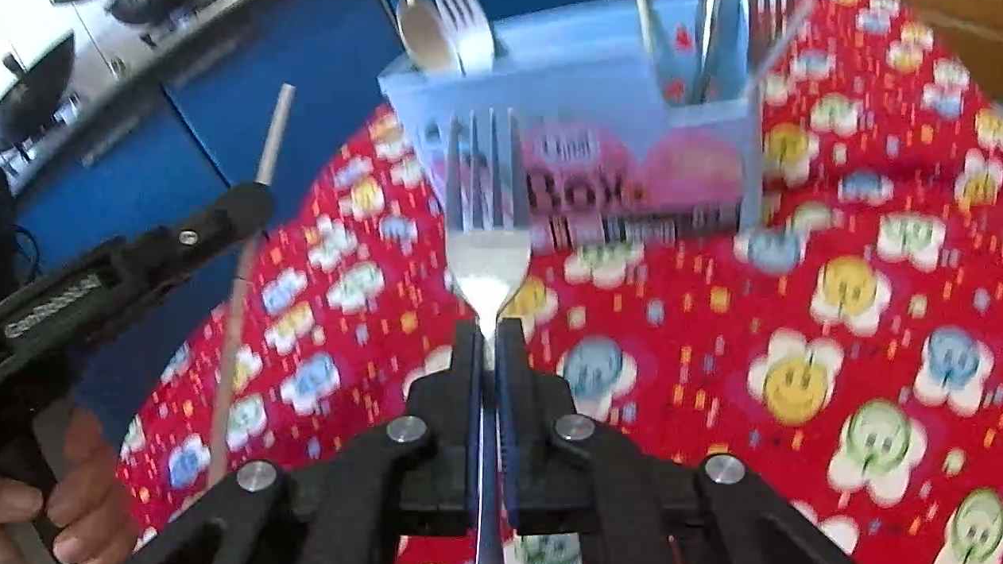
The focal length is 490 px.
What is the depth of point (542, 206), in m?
0.250
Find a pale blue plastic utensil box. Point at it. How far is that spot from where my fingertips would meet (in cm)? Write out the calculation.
Where the fingertips would meet: pixel (487, 344), depth ≈ 12.9 cm
Pale blue plastic utensil box: pixel (621, 165), depth ≈ 22.0 cm
Ahead = object depth - fingertip depth = 22.0 - 12.9 = 9.1 cm
Right of the fingertips ≈ 6.3 cm
Down from the fingertips ≈ -5.7 cm
Straight-line distance = √(ahead² + right² + down²) = √(9.1² + 6.3² + (-5.7)²) = 12.4 cm
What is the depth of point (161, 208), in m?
0.657
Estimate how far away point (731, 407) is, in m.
0.157
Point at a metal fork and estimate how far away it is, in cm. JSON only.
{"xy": [462, 15], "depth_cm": 26.6}
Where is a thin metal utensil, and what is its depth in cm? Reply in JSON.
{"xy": [647, 11], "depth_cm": 22.3}
